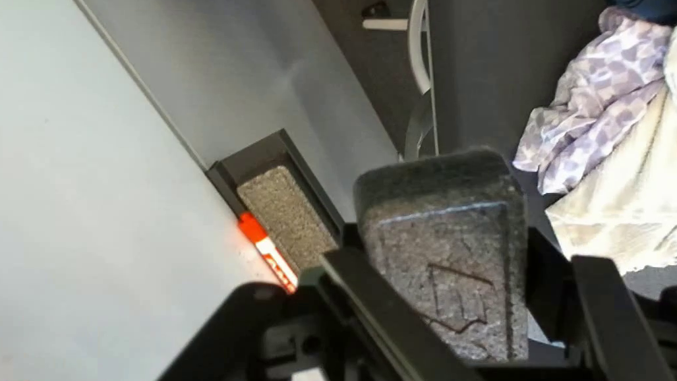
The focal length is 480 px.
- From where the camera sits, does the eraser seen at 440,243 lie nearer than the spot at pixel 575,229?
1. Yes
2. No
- 1
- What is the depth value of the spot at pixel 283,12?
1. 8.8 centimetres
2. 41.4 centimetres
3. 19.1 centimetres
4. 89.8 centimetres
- 4
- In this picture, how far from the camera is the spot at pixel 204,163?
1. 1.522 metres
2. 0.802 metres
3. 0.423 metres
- 3
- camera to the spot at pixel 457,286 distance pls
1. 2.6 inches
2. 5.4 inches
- 2
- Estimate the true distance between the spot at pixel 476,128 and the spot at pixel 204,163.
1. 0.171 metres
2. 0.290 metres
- 2
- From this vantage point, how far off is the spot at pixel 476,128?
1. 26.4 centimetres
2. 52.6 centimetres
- 2
